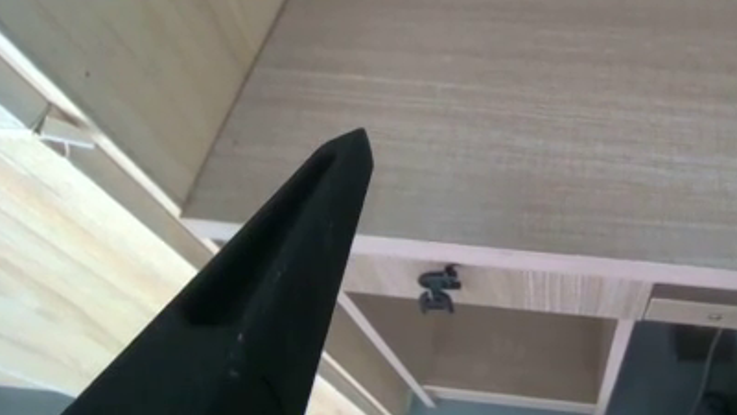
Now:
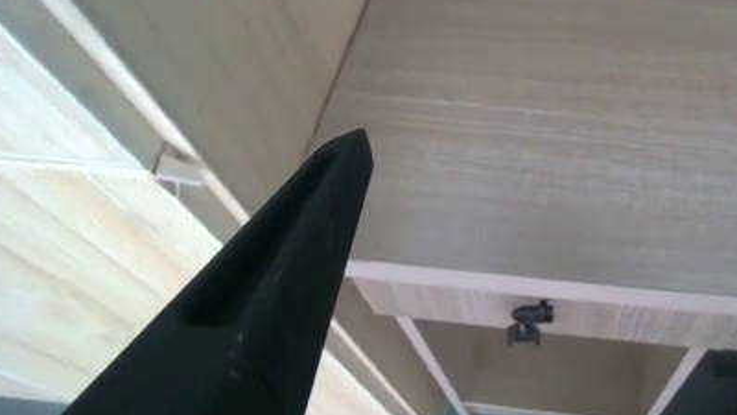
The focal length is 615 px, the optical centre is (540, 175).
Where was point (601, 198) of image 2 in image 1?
[503, 167]
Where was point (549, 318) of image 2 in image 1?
[457, 284]
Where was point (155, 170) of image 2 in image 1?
[39, 130]
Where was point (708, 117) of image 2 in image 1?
[616, 90]
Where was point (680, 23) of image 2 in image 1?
[598, 1]
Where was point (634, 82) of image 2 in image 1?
[547, 57]
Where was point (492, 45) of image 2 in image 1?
[412, 23]
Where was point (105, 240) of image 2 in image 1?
[13, 206]
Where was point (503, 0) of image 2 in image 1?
out of view
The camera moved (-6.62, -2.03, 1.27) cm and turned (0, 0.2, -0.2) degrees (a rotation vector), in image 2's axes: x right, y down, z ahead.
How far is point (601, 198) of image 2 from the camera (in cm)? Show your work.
Same point in image 1: (503, 167)
Lens distortion: small
Without the rotation = (503, 167) rotated by (0, -0.2, 0.2) degrees = (501, 167)
Disparity in x = 501 - 601 = -100 px
Pixels from centre = 501 - 540 = -39 px
Depth = (focal length * move right - pixels from centre * move ahead) / disparity = (615 * (-6.62) - (-39) * 1.27) / (-100) = (-4071.3 - (-49.53)) / (-100) = -4021.77 / (-100) = 40.2 cm
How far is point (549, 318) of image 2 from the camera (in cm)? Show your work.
Same point in image 1: (457, 284)
Lens distortion: small
Without the rotation = (457, 284) rotated by (0, -0.2, 0.2) degrees = (454, 284)
Disparity in x = 454 - 549 = -95 px
Pixels from centre = 454 - 540 = -86 px
Depth = (focal length * move right - pixels from centre * move ahead) / disparity = (615 * (-6.62) - (-86) * 1.27) / (-95) = (-4071.3 - (-109.22)) / (-95) = -3962.08 / (-95) = 41.7 cm
